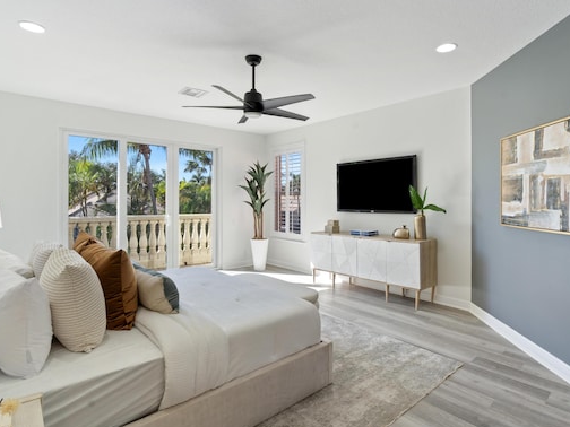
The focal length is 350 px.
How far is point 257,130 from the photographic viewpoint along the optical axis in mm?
6353

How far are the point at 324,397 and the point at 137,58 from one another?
10.5 feet

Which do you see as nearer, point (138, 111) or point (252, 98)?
point (252, 98)

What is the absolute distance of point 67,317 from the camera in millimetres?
1621

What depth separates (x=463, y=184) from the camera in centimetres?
395

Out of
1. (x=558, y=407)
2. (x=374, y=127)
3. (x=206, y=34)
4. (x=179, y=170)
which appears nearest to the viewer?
(x=558, y=407)

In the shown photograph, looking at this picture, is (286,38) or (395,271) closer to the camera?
(286,38)

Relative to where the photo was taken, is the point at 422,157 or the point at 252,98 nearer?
the point at 252,98

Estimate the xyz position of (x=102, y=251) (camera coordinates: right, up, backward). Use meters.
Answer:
(-1.12, -0.23, -2.16)

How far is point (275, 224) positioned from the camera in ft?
21.6

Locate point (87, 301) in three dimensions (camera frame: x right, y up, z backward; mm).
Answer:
(-927, -413, -1662)

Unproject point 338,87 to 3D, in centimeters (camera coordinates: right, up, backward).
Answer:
(62, 144, -394)

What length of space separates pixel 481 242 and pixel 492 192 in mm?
565

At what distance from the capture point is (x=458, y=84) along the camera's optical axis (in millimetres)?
3808

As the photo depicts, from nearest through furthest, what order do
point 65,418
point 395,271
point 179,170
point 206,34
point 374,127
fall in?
point 65,418, point 206,34, point 395,271, point 374,127, point 179,170

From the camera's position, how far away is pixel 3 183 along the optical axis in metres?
4.24

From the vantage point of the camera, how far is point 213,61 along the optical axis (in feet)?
10.7

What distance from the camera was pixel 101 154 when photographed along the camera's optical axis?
5.01 m

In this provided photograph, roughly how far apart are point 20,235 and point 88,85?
2046 millimetres

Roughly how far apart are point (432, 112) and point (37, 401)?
14.5ft

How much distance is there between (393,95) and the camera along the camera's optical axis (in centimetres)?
423

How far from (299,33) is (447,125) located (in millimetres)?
2309

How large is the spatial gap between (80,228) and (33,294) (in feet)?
12.6
